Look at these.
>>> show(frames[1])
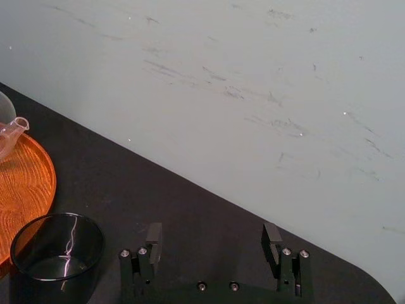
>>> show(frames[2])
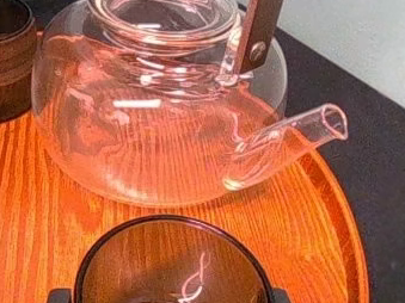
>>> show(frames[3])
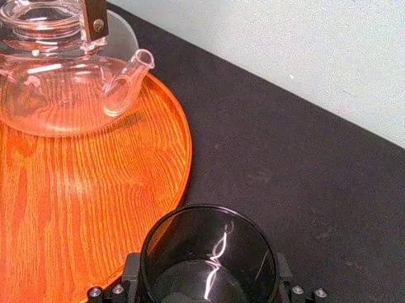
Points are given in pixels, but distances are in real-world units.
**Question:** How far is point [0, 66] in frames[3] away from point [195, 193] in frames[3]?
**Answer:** 18.2 centimetres

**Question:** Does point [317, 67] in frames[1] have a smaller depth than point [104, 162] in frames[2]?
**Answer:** no

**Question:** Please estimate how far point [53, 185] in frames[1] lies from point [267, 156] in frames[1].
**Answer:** 30.3 centimetres

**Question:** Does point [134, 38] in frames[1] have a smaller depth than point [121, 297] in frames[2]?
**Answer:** no

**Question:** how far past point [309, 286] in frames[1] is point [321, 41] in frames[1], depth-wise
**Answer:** 18.0 centimetres

